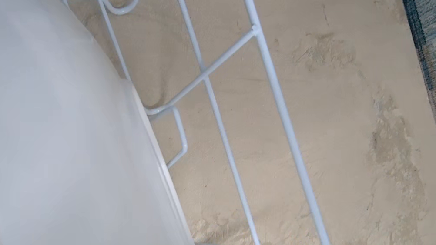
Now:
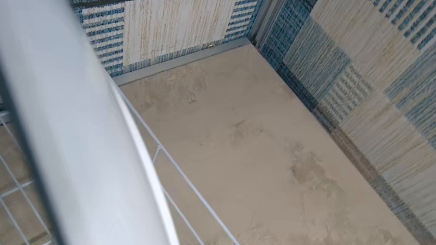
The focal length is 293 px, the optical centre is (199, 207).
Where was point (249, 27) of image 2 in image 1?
out of view
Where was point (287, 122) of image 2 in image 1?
[386, 59]
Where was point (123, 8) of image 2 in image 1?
out of view
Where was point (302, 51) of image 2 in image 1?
out of view
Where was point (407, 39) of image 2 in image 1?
out of view
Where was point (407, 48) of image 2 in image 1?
out of view
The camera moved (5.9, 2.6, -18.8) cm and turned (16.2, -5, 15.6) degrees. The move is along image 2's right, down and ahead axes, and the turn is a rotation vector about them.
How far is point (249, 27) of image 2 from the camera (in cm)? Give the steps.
Match in image 1: out of view, so can't triangulate
Depth ≈ 68.7 cm
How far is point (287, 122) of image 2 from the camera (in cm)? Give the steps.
Match in image 1: (386, 59)
Lens distortion: small, but non-square pixels can throw off triangulation
Depth ≈ 60.1 cm
